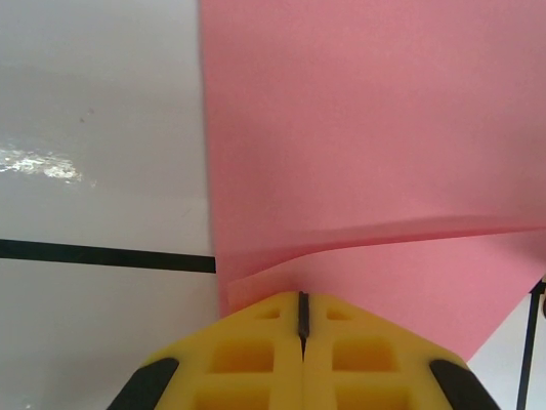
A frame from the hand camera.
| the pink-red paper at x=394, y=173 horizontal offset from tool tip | right by 0.025 m |
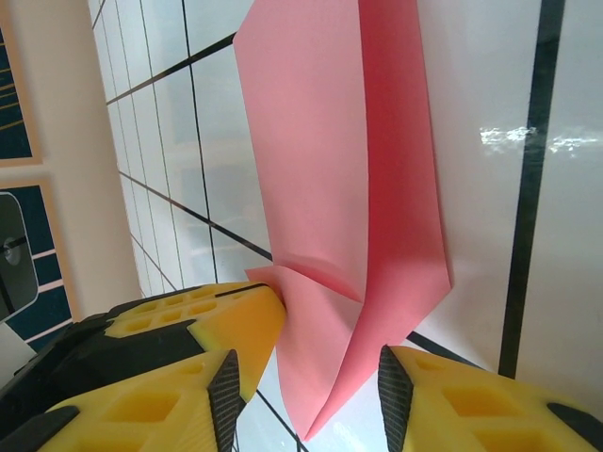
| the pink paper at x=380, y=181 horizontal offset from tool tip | right by 0.018 m |
